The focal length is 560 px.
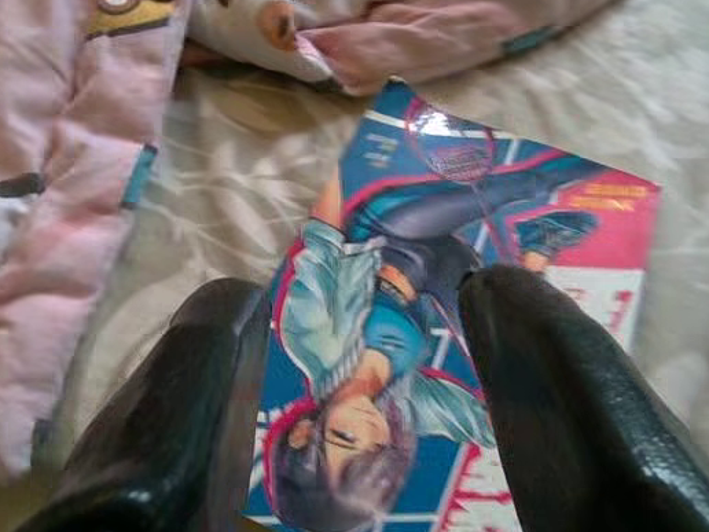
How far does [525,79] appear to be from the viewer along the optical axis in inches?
10.67

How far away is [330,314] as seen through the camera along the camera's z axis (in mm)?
201

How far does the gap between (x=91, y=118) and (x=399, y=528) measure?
0.194 m

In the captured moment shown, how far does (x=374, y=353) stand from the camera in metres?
0.194

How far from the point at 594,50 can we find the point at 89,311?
0.269 metres

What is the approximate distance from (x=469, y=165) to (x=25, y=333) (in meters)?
0.182

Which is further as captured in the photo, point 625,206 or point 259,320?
point 625,206

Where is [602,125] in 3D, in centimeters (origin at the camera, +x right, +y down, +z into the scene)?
(11.7, -6.6, 25.7)

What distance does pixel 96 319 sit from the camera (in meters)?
0.205

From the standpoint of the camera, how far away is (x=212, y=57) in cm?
26.1

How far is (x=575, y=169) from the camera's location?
0.768 feet

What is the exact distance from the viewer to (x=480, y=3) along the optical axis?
10.16 inches

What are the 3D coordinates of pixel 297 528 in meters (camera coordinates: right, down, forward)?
(-0.018, 0.081, 0.169)

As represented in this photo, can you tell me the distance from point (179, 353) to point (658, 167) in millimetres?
244

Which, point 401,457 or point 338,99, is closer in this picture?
point 401,457

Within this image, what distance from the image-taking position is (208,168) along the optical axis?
0.780 ft
